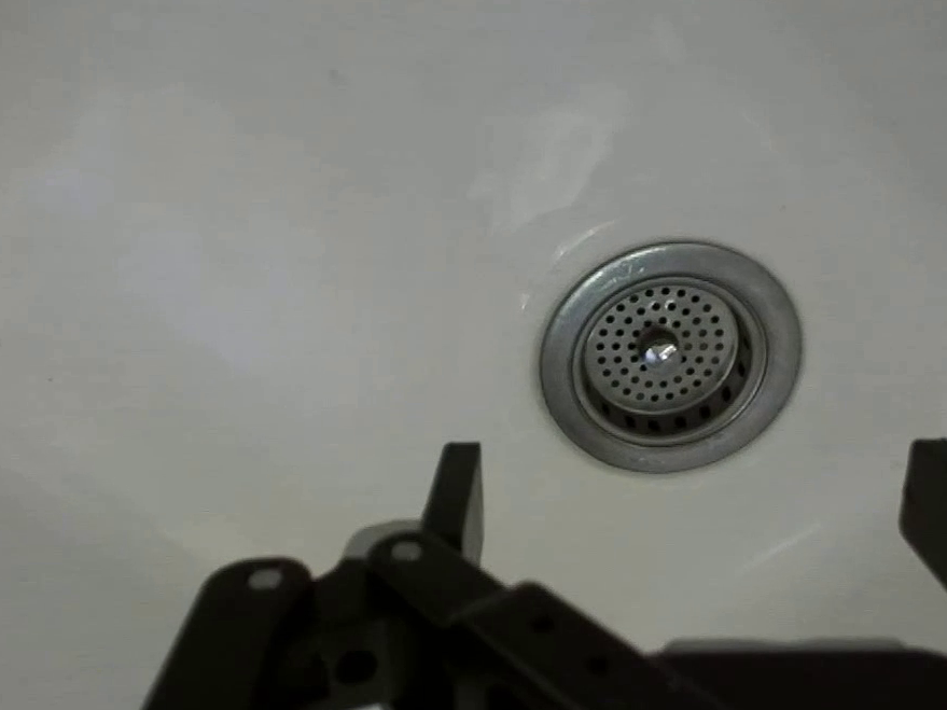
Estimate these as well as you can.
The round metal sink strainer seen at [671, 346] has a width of 4.4 in.
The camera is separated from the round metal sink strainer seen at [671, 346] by 13.4 in.
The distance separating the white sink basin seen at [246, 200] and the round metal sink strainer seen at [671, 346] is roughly 7.1 in.
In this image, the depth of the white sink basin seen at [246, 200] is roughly 11.6 in.
